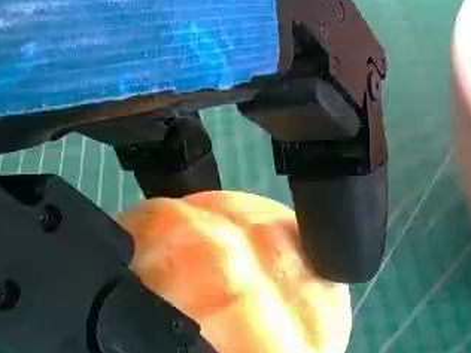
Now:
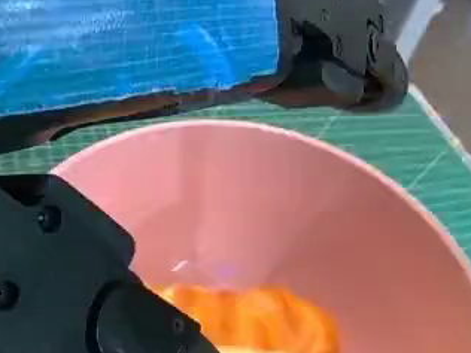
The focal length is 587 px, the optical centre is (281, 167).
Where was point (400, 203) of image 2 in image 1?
out of view
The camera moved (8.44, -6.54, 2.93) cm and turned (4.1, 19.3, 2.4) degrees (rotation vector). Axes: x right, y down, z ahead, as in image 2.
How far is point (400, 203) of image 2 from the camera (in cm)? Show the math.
Same point in image 1: out of view, so can't triangulate
Depth by eye ≈ 26.6 cm
